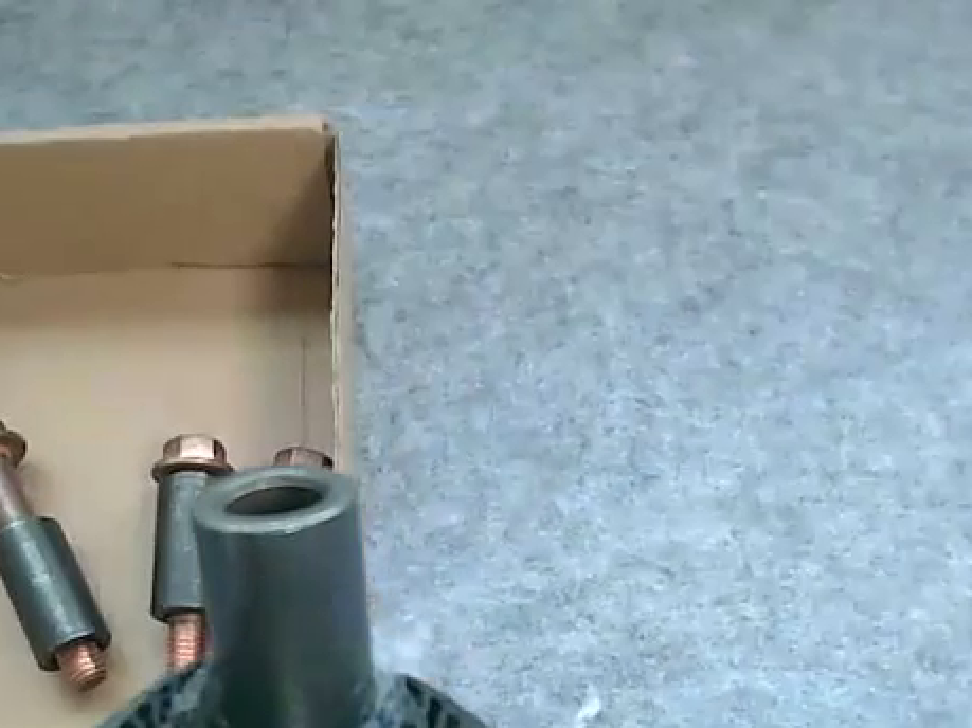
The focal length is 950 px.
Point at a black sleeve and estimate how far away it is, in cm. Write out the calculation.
Position in the image: (280, 612)
Endpoints: (209, 640), (366, 624)
Size in the image = √((366 − 209)² + (640 − 624)²) = 158 px
Real size ≈ 1.8 cm
Distance from the camera = focal length × real size ÷ size in the image = 950 × 1.8 ÷ 158 = 10.8 cm
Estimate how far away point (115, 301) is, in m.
0.265
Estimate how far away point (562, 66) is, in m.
0.284
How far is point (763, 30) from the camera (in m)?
0.283
